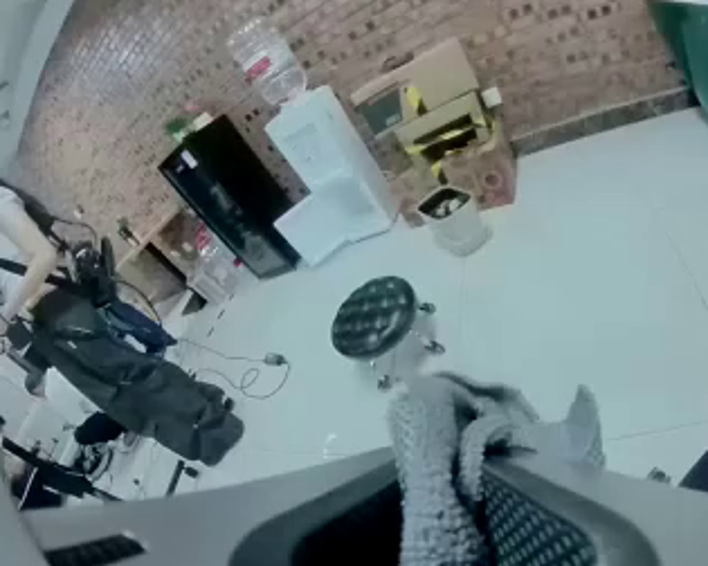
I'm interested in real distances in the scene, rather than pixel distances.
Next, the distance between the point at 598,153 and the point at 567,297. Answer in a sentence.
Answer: The point at 598,153 and the point at 567,297 are 0.92 m apart.
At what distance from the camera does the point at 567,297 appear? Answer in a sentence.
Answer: From the viewpoint of this photo, the point at 567,297 is 0.94 m away.
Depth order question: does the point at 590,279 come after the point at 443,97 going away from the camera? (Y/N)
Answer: N
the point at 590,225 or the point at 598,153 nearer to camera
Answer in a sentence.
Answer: Of the point at 590,225 and the point at 598,153, the shallower in depth is the point at 590,225.
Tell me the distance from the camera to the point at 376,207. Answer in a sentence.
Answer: The z-distance from the camera to the point at 376,207 is 1.83 m.
